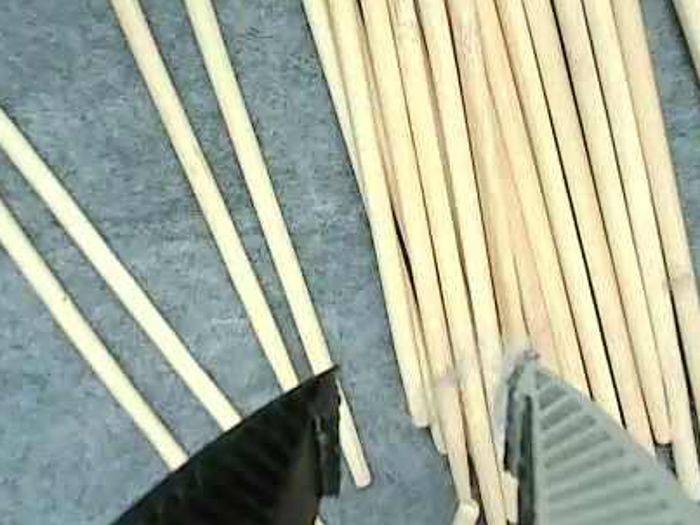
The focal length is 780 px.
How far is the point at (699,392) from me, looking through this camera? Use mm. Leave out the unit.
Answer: 189
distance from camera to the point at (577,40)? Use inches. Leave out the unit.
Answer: 6.4
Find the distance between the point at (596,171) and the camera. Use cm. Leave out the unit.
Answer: 17.3
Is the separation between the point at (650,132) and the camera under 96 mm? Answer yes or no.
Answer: no
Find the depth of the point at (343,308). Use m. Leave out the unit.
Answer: 0.193
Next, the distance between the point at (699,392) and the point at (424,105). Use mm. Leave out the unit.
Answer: 97
